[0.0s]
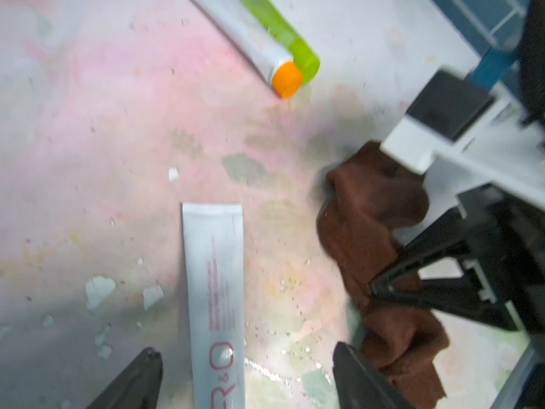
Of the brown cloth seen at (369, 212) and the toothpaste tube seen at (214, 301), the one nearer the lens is the toothpaste tube.
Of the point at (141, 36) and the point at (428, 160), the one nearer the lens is the point at (428, 160).
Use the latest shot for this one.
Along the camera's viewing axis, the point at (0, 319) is 0.117m out.
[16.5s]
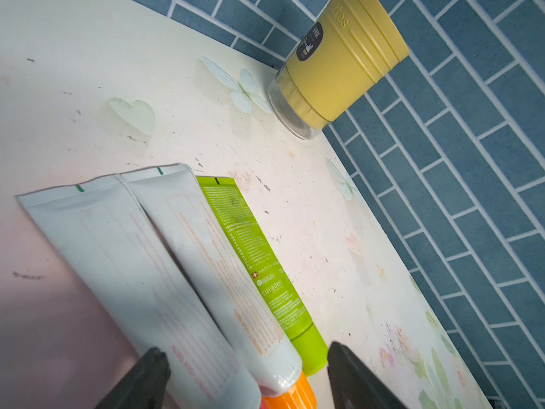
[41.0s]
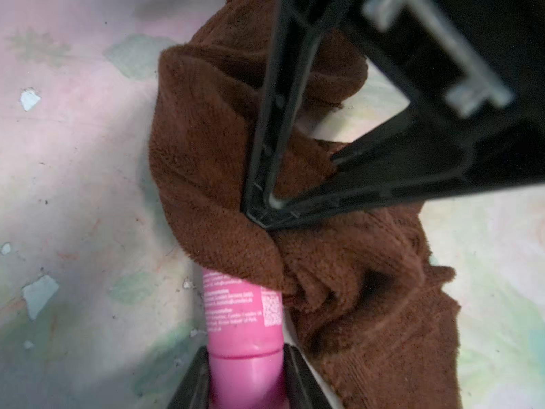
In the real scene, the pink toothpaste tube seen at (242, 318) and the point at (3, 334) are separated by 0.099m, point to point.
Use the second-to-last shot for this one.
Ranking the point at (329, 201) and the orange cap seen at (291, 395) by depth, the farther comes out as the point at (329, 201).
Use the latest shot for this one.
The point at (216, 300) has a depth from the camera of 0.078m.
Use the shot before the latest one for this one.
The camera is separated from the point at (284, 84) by 0.346m.
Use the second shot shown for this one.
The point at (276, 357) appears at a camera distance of 0.129m.
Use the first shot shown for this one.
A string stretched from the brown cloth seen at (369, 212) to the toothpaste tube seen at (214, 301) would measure 0.146m.
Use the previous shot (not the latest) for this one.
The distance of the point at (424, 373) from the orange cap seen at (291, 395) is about 0.281m.
